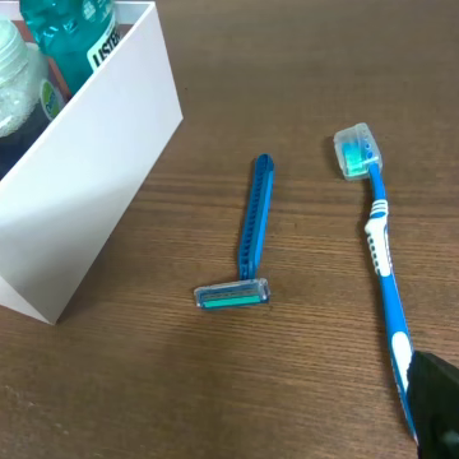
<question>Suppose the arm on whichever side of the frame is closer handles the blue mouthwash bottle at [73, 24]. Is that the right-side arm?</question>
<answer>no</answer>
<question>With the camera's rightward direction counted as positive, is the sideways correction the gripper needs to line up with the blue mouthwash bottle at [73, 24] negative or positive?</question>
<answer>negative</answer>
